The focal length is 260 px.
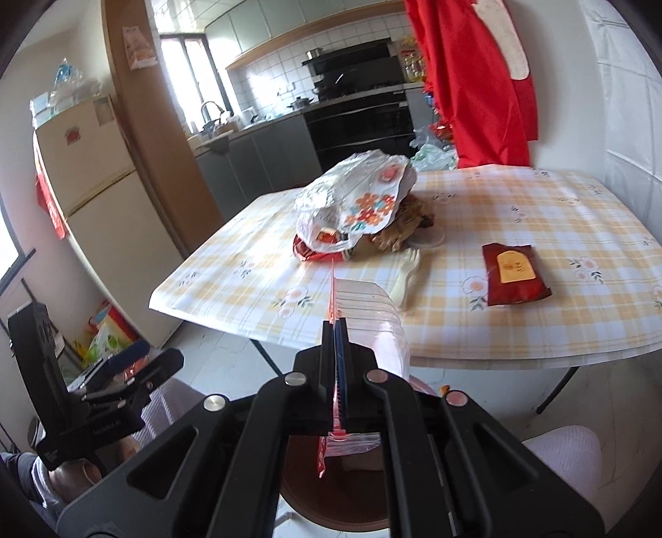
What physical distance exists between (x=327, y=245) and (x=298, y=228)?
57mm

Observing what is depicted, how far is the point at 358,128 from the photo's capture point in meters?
1.914

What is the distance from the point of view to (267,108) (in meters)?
2.504

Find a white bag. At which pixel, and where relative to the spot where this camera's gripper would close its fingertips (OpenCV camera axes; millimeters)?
(352, 203), offset (29, -127, 235)

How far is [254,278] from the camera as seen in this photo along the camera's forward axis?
1.558ft

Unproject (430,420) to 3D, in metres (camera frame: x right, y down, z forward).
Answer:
(0.032, 0.050, 0.066)

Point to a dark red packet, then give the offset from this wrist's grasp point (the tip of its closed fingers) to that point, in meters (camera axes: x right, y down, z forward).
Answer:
[515, 273], offset (0.223, -0.027, 0.122)

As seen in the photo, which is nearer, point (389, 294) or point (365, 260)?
point (389, 294)

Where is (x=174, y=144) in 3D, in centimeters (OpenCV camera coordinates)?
(-87.3, -67.1, 110.1)

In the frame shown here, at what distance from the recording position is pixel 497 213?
413 millimetres

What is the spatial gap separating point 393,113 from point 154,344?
7.480 feet

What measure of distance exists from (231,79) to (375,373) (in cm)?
328.0

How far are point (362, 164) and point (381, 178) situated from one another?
0.044 metres

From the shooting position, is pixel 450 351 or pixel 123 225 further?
pixel 123 225

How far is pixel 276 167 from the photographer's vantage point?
7.045 ft

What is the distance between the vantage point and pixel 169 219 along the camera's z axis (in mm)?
1176

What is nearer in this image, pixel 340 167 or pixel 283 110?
pixel 340 167

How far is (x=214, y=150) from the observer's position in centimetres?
146.2

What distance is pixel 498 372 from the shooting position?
0.607 m
